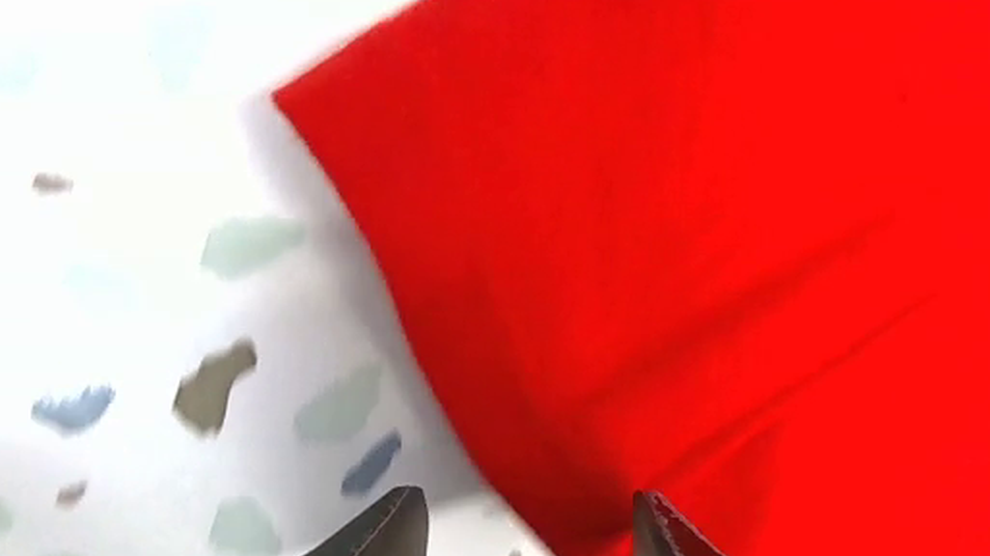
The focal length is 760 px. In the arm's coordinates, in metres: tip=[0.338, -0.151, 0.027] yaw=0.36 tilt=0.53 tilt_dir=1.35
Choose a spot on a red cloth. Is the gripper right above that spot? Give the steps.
Red cloth: at (763, 217)
Spot straight below the gripper: (508, 469)
Offset right in the image ≈ 0.057 m
Offset up in the image ≈ 0.050 m
Image right, in the arm's axes = (cos(yaw), sin(yaw)) = (cos(0.36), sin(0.36)) = (0.936, 0.352)
Image up, in the arm's axes = (-sin(yaw), cos(yaw)) = (-0.352, 0.936)
Move = offset right × image right + offset up × image up = 0.057 × (0.936, 0.352) + 0.050 × (-0.352, 0.936) = (0.036, 0.067) m
Goal = tip + move = (0.338, -0.151) + (0.036, 0.067) = (0.374, -0.084) m
Length of the move = √(0.036² + 0.067²) = 0.076 m
Lined up (within 0.02 m)? 0.076 ≥ 0.02, so no
